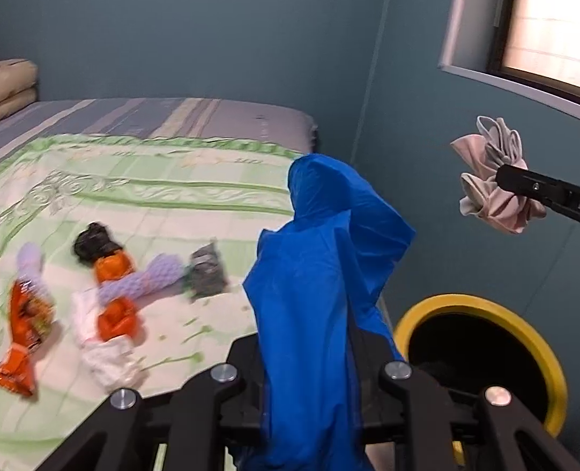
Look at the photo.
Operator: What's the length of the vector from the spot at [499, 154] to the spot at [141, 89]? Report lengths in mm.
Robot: 1895
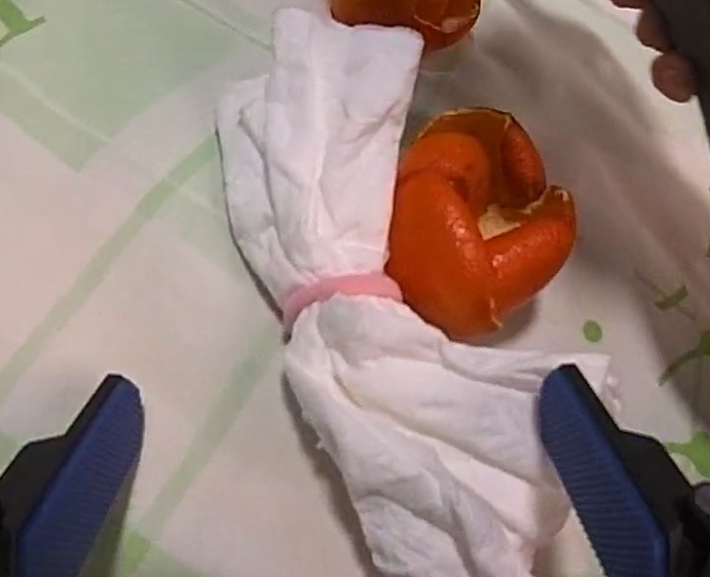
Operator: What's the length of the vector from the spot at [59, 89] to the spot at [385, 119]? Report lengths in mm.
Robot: 95
